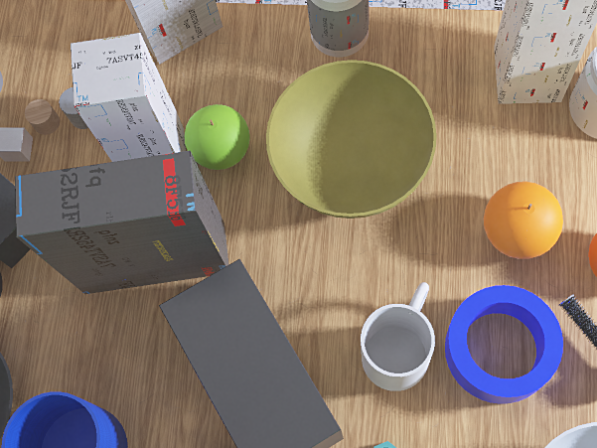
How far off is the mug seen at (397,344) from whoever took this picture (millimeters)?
938

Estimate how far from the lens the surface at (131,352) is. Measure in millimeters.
960

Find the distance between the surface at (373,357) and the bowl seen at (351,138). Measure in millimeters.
246

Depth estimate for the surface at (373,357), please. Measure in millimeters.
936

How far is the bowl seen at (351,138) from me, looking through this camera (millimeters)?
1015

